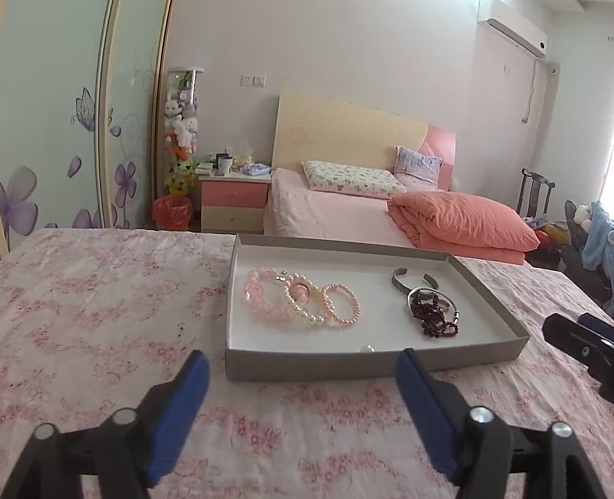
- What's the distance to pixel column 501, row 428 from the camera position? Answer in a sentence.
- Pixel column 501, row 428 has a depth from the camera of 0.06 m.
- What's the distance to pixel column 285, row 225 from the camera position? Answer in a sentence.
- Pixel column 285, row 225 has a depth from the camera of 1.37 m.
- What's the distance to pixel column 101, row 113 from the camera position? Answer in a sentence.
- Pixel column 101, row 113 has a depth from the camera of 1.10 m.
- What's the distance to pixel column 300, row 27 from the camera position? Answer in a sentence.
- Pixel column 300, row 27 has a depth from the camera of 1.79 m.
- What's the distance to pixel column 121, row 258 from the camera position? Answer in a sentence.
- Pixel column 121, row 258 has a depth from the camera of 0.35 m.
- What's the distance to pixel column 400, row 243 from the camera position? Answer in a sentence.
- Pixel column 400, row 243 has a depth from the camera of 1.35 m.
